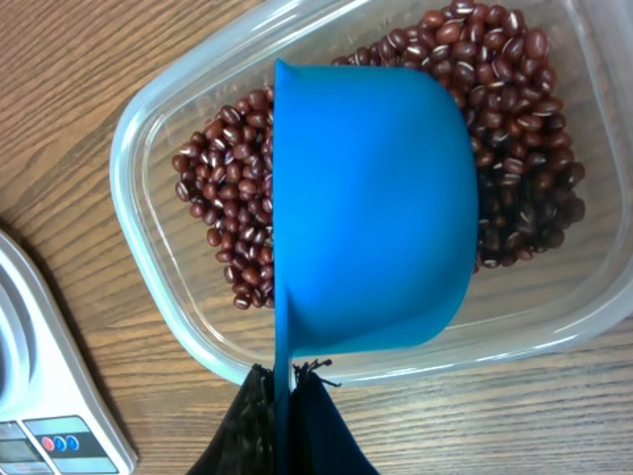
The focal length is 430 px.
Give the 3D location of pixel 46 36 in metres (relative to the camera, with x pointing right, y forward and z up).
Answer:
(-0.147, 0.223, 0.110)

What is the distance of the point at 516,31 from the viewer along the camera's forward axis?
0.126m

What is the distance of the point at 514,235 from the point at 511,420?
10.8 cm

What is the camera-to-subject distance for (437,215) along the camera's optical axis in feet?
0.312

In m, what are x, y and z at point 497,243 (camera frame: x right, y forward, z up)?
(0.062, 0.150, -0.002)

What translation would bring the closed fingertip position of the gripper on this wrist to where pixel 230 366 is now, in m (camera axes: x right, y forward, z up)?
(-0.027, 0.062, -0.013)

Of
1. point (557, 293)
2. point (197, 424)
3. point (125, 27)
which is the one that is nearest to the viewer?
point (557, 293)

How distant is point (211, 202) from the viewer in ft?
0.563

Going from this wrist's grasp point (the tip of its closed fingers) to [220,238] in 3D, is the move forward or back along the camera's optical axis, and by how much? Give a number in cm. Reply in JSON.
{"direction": "forward", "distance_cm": 8.2}

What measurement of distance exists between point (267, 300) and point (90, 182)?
139 millimetres

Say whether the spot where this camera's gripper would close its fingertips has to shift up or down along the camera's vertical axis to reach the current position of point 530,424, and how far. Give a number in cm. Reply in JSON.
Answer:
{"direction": "down", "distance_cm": 5.2}

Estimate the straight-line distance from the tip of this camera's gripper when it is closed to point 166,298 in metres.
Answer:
0.080

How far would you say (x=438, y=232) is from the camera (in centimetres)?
9.5

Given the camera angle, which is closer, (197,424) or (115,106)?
(115,106)

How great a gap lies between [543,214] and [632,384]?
10.0cm

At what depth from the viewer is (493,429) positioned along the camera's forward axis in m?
0.210

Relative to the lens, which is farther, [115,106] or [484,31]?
[115,106]

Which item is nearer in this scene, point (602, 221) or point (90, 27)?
point (602, 221)

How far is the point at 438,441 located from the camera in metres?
0.221

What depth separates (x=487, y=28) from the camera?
0.131 m

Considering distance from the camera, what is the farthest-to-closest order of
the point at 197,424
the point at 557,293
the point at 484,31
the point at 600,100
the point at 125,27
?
the point at 197,424
the point at 125,27
the point at 557,293
the point at 600,100
the point at 484,31

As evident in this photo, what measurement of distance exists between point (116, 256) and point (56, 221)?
49 mm

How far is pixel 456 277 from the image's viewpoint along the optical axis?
3.89 inches

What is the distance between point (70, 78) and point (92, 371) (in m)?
0.195

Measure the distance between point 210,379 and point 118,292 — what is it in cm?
7.9

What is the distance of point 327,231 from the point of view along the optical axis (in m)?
0.088

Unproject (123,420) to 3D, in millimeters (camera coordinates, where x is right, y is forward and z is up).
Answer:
(-138, 297, -130)
